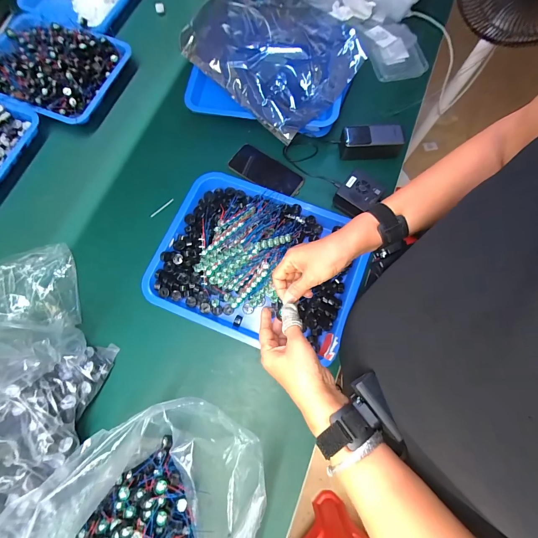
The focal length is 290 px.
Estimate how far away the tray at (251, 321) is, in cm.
54.3
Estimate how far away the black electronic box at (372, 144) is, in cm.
62.8
